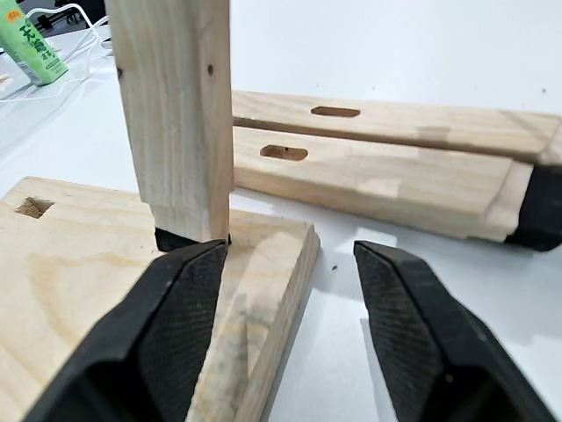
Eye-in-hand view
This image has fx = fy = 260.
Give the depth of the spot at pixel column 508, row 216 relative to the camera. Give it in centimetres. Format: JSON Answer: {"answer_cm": 11.3}
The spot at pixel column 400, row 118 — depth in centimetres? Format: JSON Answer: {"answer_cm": 15.8}
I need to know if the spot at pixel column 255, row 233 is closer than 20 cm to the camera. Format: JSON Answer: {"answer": true}
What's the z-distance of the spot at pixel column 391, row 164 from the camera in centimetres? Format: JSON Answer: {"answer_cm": 13.9}
